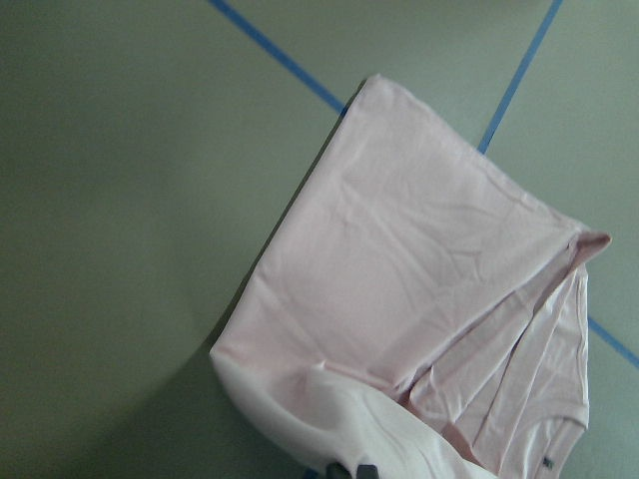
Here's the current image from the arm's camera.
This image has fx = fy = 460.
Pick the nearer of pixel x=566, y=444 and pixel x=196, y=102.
Pixel x=196, y=102
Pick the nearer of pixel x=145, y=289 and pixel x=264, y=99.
Pixel x=145, y=289
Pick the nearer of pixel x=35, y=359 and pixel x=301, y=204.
Pixel x=35, y=359
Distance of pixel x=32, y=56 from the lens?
0.328 m
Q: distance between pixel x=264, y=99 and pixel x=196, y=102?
0.056 m
